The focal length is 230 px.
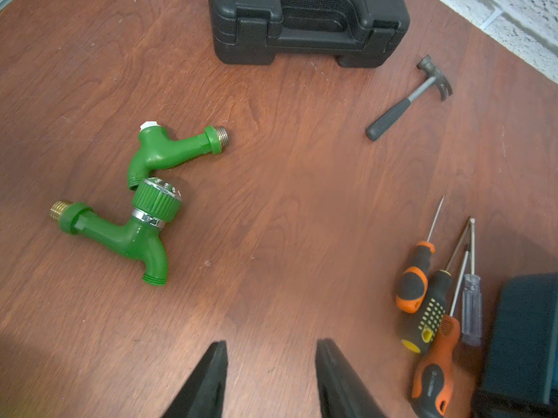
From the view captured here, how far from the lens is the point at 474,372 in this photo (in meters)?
0.28

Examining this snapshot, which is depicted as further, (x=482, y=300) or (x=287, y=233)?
(x=482, y=300)

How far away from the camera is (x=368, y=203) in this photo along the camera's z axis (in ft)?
0.96

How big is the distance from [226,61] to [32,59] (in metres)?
0.20

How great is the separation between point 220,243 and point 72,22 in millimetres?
285

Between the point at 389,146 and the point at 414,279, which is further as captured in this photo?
the point at 389,146

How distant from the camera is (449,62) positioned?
390mm

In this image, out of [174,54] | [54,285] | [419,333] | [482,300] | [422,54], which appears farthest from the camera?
[422,54]

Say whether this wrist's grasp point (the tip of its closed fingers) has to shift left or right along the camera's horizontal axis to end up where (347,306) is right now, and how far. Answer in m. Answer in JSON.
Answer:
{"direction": "right", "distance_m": 0.077}

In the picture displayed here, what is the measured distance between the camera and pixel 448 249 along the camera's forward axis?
30.6cm

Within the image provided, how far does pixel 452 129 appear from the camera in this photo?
35.6 centimetres

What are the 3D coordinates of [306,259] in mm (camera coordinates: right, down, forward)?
(31, 53, 260)

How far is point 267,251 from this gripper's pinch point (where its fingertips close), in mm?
158

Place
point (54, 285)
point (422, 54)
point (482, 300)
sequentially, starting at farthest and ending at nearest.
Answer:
point (422, 54), point (482, 300), point (54, 285)

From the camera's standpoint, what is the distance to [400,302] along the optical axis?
25.7 centimetres

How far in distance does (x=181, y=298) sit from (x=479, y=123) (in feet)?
1.58

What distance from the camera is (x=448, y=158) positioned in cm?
34.2

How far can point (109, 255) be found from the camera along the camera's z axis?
0.22m

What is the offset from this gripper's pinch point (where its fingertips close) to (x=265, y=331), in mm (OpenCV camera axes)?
(-12, 64, 140)

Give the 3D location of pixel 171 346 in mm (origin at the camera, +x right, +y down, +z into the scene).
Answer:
(-99, 119, 213)

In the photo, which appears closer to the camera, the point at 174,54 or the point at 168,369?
the point at 168,369

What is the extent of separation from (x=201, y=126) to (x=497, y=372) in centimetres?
40.9

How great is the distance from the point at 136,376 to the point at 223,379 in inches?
6.83

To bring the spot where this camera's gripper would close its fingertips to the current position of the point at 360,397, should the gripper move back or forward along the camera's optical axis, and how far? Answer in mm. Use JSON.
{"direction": "back", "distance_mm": 32}

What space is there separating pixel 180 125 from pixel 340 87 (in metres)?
0.21

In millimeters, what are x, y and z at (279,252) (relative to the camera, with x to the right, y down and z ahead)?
(0, 45, 255)

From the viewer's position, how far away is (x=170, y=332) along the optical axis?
0.706 ft
